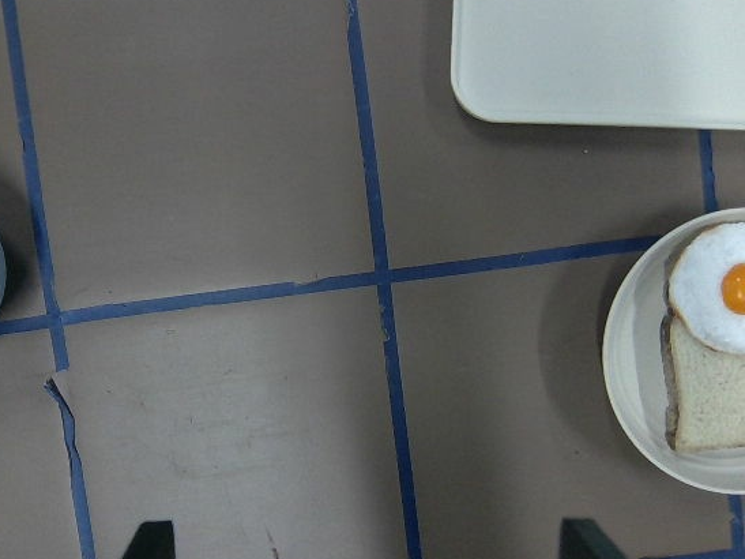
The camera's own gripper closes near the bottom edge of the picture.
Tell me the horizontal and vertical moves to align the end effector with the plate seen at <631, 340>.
212 mm right, then 3 mm up
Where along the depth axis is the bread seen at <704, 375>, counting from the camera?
439 mm
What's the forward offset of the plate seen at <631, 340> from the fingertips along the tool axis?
293 mm
